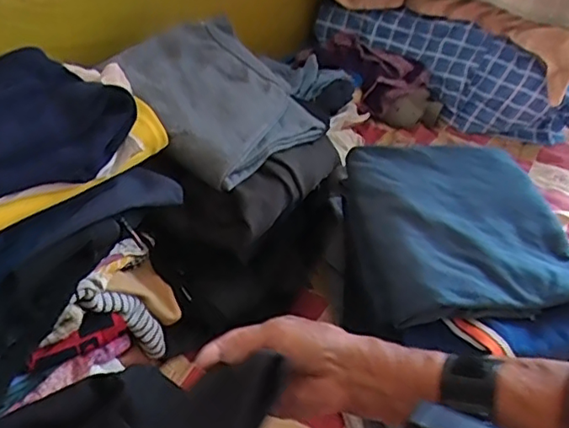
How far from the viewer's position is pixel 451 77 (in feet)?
3.867

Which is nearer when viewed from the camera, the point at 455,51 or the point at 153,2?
the point at 153,2

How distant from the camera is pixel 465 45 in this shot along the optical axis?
1.167 meters

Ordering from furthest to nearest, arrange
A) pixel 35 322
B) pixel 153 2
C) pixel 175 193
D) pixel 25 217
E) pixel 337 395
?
pixel 153 2 > pixel 175 193 > pixel 35 322 > pixel 25 217 > pixel 337 395

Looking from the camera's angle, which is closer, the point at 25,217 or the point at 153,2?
the point at 25,217

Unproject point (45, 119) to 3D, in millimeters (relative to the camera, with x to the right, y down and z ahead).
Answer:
(-208, -82, 511)

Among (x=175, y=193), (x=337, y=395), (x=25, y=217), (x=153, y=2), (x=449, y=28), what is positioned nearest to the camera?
(x=337, y=395)

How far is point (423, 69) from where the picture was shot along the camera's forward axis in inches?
47.46

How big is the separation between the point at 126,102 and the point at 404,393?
36.0cm

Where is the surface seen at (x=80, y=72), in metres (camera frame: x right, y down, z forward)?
(-0.219, -0.152, 0.630)

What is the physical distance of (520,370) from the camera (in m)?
0.386

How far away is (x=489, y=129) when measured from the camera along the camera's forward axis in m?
1.219

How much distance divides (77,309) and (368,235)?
1.056ft

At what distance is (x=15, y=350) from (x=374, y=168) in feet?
1.462

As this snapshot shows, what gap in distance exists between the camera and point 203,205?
2.310 ft

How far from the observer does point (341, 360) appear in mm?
420

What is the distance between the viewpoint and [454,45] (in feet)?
3.856

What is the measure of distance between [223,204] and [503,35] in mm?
736

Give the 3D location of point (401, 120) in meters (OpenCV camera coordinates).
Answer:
(0.245, -0.198, 1.235)

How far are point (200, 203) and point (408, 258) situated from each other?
0.254 m

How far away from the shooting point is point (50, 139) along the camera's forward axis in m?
0.500

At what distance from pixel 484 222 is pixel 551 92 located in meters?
0.590

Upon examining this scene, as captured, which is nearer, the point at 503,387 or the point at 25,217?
the point at 503,387
